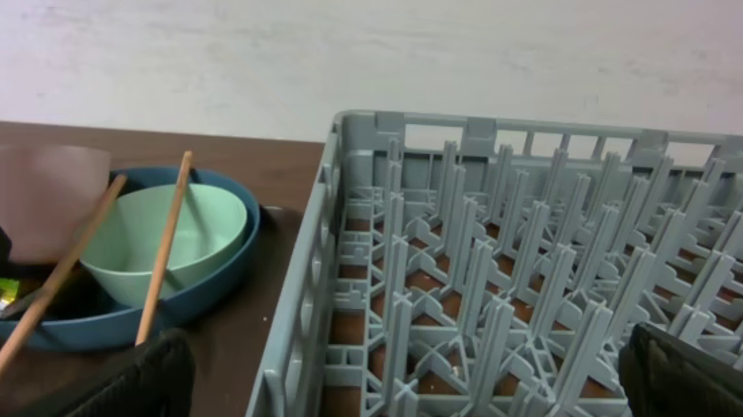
<question>How far forward along the gripper's axis does the wooden chopstick seen at (x=33, y=315) sit relative to the gripper's fingertips?
[a] 5.8 cm
[b] 11.9 cm</question>
<answer>[b]</answer>
<question>After going 10 cm forward, am I still short of the mint green bowl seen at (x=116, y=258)?
[a] No
[b] Yes</question>
<answer>[b]</answer>
<question>Where does the wooden chopstick seen at (x=33, y=315) sit laterally compared with the fingertips?
[a] left: 20.3 cm
[b] right: 20.3 cm</question>
<answer>[a]</answer>
